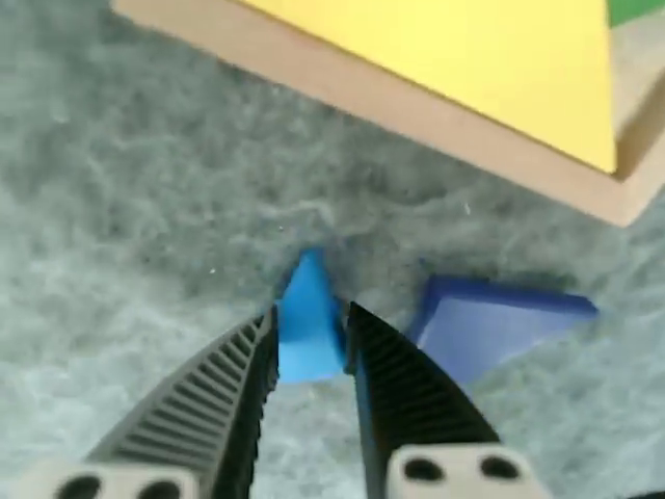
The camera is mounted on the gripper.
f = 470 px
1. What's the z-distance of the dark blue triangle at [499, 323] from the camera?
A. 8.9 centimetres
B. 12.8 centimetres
B
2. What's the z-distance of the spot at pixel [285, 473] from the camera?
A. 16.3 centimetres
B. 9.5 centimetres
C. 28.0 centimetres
A
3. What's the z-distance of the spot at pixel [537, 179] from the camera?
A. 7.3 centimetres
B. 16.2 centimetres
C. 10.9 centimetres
C
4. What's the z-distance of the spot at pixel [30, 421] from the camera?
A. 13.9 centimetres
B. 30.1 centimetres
A
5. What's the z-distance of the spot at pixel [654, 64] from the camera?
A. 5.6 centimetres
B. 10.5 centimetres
B
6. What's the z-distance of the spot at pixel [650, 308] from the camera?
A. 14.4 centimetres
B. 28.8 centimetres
A
